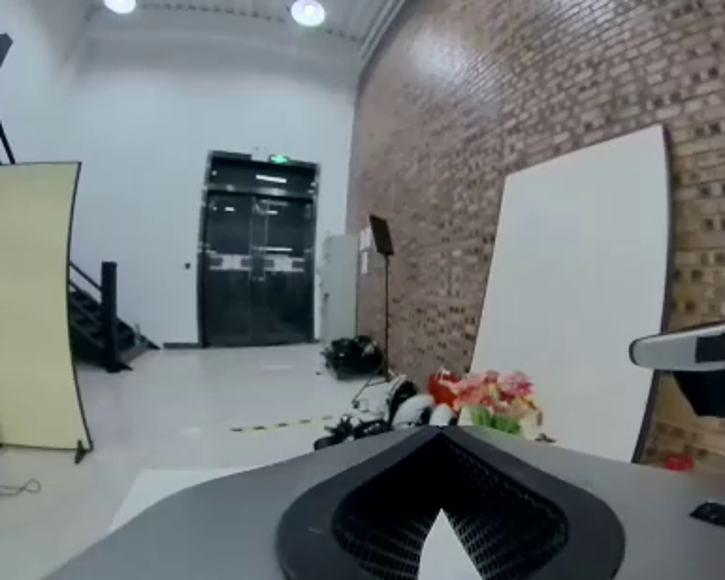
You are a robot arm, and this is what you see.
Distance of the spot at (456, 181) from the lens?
200.4cm
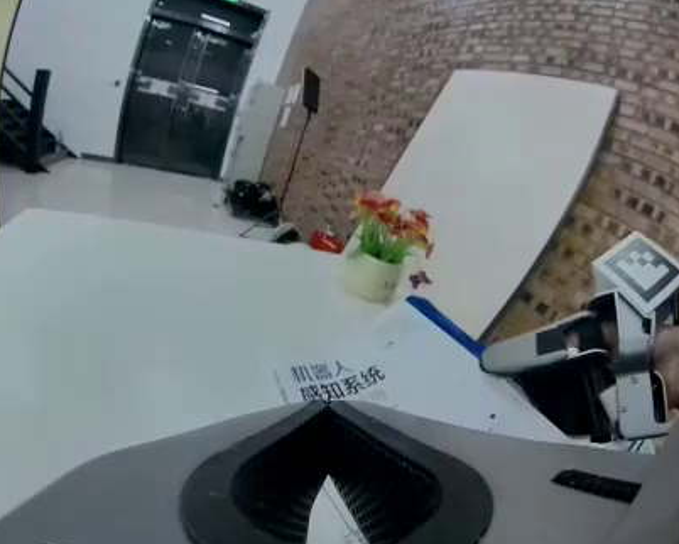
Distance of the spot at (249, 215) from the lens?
320.9cm
